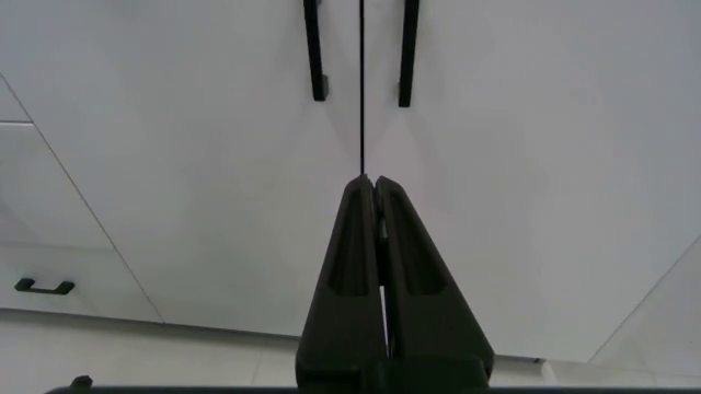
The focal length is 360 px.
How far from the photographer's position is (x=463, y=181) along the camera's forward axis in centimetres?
38.7

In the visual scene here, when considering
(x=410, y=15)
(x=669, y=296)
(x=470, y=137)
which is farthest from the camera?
(x=669, y=296)

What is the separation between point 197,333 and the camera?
0.763 meters

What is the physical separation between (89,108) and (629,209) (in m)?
0.601

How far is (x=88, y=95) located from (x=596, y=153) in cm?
52.7

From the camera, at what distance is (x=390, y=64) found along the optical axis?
0.316m

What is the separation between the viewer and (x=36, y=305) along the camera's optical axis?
704 millimetres

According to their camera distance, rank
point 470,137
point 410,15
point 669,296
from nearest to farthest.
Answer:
point 410,15
point 470,137
point 669,296

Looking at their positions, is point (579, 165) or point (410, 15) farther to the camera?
point (579, 165)

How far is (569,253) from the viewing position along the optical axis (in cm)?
44.0

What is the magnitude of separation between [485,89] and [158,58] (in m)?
0.309

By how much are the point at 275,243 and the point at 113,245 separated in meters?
0.266

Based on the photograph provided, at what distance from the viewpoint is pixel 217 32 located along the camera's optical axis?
31.7 centimetres

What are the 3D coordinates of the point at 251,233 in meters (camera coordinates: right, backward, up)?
(-0.134, -0.483, -0.046)

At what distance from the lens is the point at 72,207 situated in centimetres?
49.7

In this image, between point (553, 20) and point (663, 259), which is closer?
point (553, 20)

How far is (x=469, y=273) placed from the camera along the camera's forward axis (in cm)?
47.8

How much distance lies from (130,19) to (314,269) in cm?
36.2

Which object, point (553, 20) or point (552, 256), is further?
point (552, 256)

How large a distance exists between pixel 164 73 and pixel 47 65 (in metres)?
0.127

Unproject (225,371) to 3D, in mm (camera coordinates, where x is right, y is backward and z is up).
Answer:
(-248, -703, -338)

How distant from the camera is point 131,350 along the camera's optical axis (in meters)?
0.741

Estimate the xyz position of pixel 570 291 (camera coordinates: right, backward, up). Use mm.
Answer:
(296, -484, -124)
